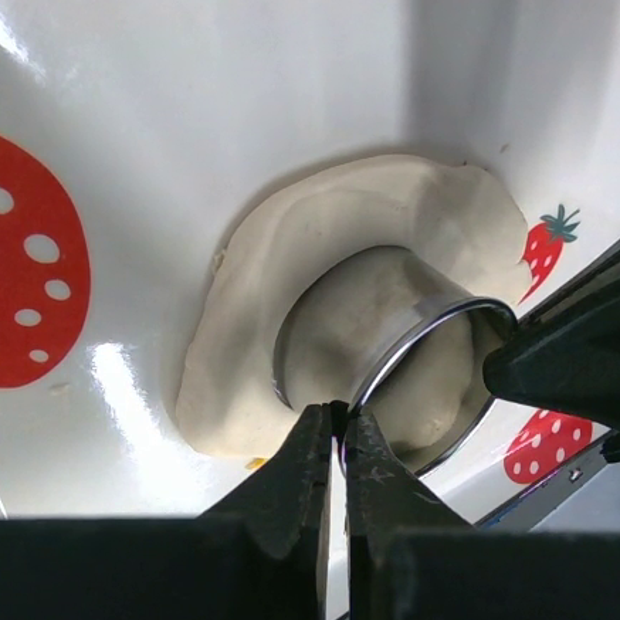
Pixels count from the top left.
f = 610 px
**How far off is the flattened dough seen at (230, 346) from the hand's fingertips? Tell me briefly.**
The fingertips are 3.1 centimetres from the flattened dough seen at (230, 346).

